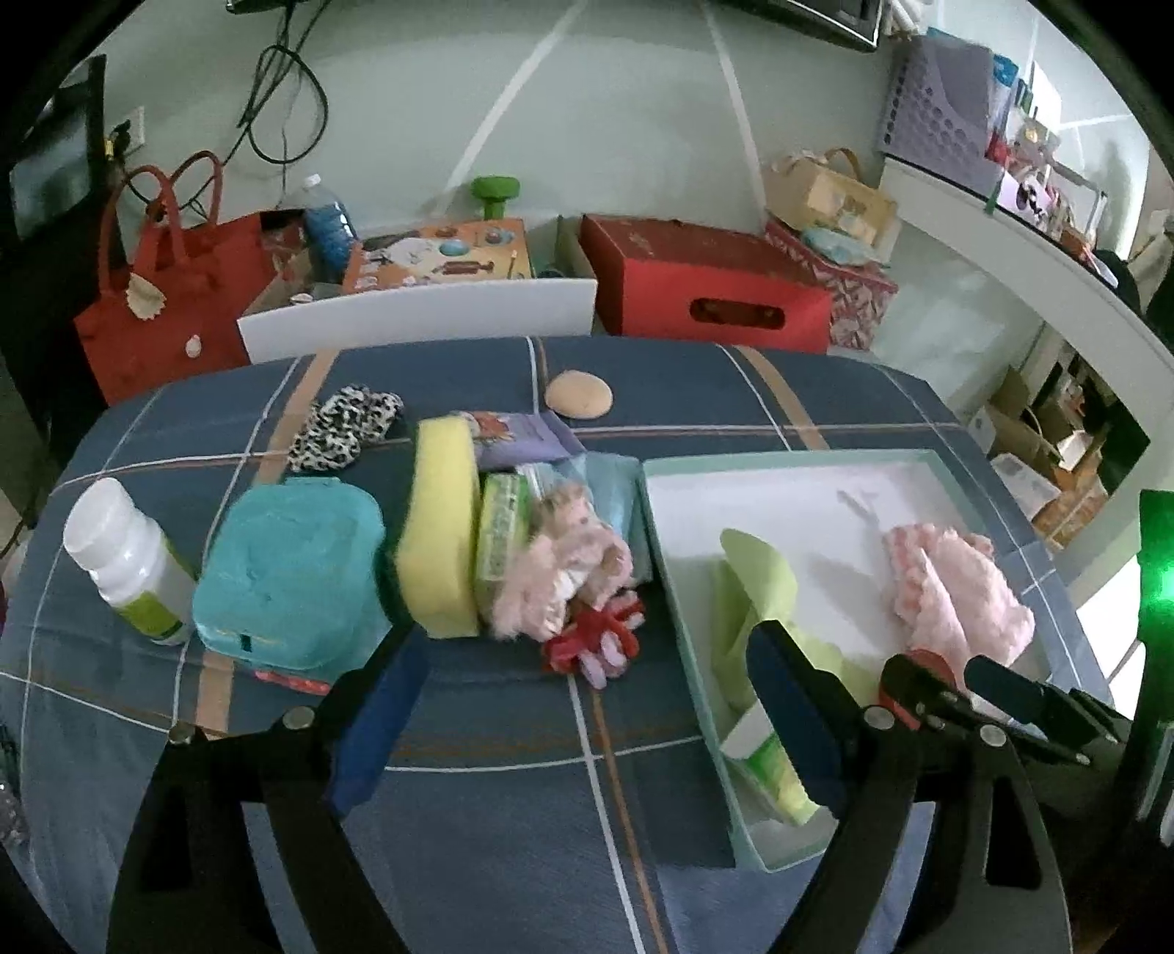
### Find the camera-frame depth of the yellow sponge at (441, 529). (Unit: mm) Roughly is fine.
~176mm.

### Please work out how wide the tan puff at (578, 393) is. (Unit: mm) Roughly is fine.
~52mm.

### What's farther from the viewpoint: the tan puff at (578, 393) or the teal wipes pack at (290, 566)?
The tan puff.

